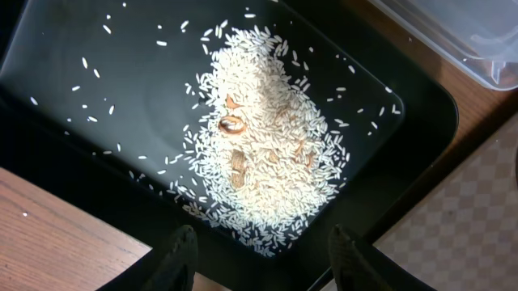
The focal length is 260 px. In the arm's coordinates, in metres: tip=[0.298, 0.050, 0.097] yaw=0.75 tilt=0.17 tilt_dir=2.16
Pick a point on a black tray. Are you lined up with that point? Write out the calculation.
Black tray: at (58, 35)
Where the gripper would land: (256, 152)
Gap right in the picture: about -0.129 m
Gap up in the picture: about 0.079 m
Picture right, in the arm's axes = (cos(yaw), sin(yaw)) = (cos(0.75), sin(0.75)) = (0.732, 0.682)
Picture up, in the arm's axes = (-sin(yaw), cos(yaw)) = (-0.682, 0.732)
Move = gap right * picture right + gap up * picture up = -0.129 * (0.732, 0.682) + 0.079 * (-0.682, 0.732) = (-0.148, -0.030) m
Target = tip + move = (0.298, 0.050) + (-0.148, -0.030) = (0.150, 0.020) m
Distance to move = sqrt((-0.148)^2 + (-0.030)^2) = 0.151 m
Lined up (within 0.02 m)? 0.151 >= 0.02, so no
